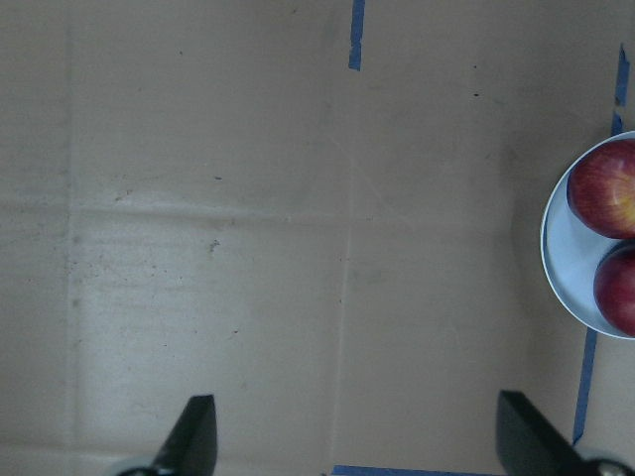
Operator: How should the TCP move, along its own three axes, to reach the plate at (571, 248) (cm)?
Robot: right by 20.6, then up by 2.5, then forward by 24.6
Operator: How should the TCP move, along its own three axes, to reach the dark apple at (600, 185) (cm)?
Robot: right by 19.6, then up by 7.8, then forward by 19.3
